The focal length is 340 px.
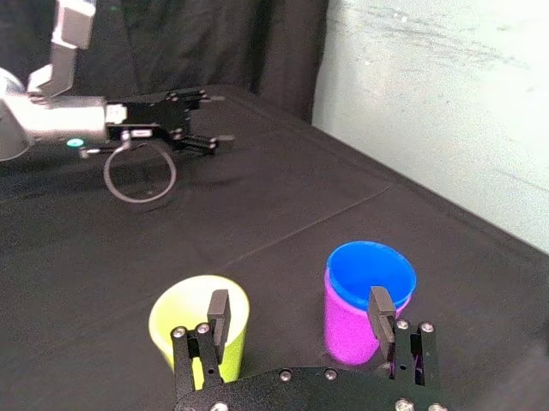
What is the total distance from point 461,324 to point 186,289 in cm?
26.0

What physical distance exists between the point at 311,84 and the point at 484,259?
0.638 meters

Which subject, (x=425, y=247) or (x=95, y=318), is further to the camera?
(x=425, y=247)

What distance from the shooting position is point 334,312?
0.823ft

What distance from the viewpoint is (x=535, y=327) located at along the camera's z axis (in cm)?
32.2

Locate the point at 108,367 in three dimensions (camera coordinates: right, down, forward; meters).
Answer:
(-0.139, 0.129, 0.276)

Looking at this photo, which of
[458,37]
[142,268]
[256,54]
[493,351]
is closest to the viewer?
[493,351]

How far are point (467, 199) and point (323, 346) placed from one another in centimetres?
60.3

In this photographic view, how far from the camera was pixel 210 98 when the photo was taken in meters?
0.465

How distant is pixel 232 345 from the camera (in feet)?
0.714

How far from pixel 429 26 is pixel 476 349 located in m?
0.663

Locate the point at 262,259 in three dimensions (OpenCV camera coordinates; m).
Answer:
(-0.017, 0.055, 0.383)

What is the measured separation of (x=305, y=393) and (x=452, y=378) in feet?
0.741

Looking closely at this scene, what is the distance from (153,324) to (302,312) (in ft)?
0.502

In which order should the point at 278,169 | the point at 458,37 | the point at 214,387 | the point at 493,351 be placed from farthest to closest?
the point at 458,37 > the point at 278,169 > the point at 493,351 > the point at 214,387

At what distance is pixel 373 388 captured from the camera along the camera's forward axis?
117 millimetres

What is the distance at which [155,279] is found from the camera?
0.352m

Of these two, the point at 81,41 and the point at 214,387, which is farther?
the point at 81,41

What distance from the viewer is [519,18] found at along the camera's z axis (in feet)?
1.859

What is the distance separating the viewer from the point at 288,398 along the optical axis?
0.115 metres

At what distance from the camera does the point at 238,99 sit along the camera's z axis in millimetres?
800

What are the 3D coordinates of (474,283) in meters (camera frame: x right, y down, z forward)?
(0.214, 0.080, 0.365)

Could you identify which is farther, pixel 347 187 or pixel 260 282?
pixel 347 187
